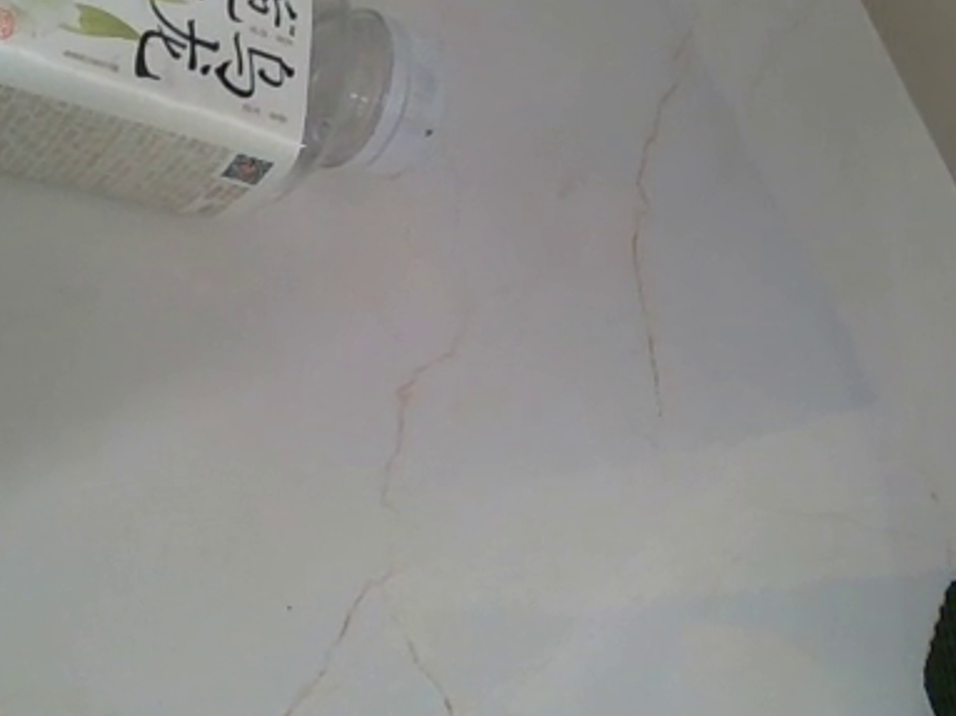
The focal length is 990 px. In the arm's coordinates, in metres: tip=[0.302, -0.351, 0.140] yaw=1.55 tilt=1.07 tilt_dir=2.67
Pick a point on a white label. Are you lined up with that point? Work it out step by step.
White label: pixel (91, 28)
Spot straight below the gripper: (32, 690)
Gap right in the image ~ -0.024 m, ignoring height (the point only appears right of the landing spot because of the viewpoint)
Gap up in the image ~ 0.108 m
Image right, in the arm's axes = (cos(yaw), sin(yaw)) = (cos(1.55), sin(1.55)) = (0.021, 1.000)
Image up, in the arm's axes = (-sin(yaw), cos(yaw)) = (-1.000, 0.021)
Move = gap right * image right + gap up * image up = -0.024 * (0.021, 1.000) + 0.108 * (-1.000, 0.021) = (-0.109, -0.022) m
Target = tip + move = (0.302, -0.351) + (-0.109, -0.022) = (0.193, -0.373) m
Distance to move = sqrt((-0.109)**2 + (-0.022)**2) = 0.111 m
Lined up (within 0.02 m)? 0.111 >= 0.02, so no
